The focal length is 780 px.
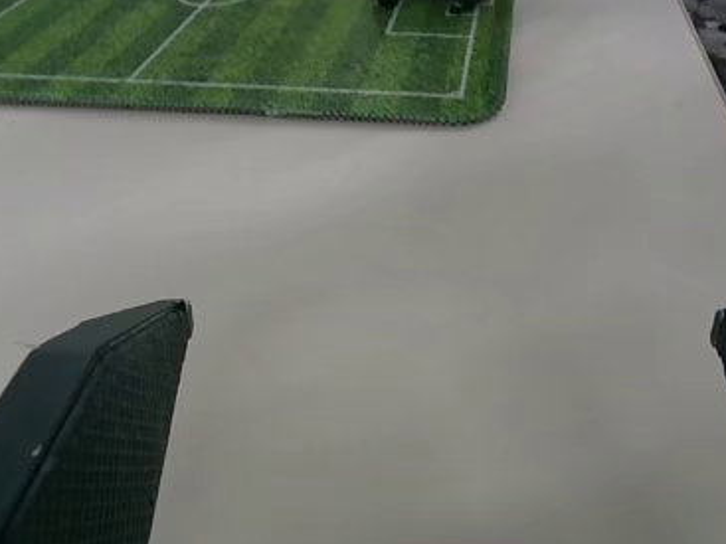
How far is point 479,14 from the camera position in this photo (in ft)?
0.911

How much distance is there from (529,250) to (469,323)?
2.9 centimetres

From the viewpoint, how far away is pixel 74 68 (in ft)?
0.837

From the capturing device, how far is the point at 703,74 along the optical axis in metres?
0.239

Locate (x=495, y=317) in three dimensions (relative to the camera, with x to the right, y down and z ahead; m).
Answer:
(0.026, 0.009, 0.154)

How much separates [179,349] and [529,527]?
0.191 feet

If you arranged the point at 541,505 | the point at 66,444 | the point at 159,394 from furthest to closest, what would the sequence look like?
the point at 541,505 > the point at 159,394 > the point at 66,444

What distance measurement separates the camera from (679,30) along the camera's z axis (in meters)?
0.265

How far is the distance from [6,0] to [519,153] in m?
0.218

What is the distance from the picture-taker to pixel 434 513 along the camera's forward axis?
4.65 inches

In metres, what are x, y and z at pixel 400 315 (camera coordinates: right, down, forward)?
(0.008, 0.009, 0.156)

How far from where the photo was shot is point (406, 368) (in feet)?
0.469

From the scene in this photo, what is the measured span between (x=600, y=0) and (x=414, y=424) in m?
0.216

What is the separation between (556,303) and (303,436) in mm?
60

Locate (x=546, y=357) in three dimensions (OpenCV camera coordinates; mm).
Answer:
(34, 16, 145)

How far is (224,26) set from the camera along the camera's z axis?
278 mm

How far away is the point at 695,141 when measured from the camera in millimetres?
207

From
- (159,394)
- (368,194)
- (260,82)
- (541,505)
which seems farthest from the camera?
(260,82)

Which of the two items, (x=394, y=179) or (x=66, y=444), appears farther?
(x=394, y=179)

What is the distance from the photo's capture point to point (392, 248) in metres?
0.175

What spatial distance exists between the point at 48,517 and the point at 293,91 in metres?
0.187

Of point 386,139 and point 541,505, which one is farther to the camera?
point 386,139

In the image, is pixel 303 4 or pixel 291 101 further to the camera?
pixel 303 4
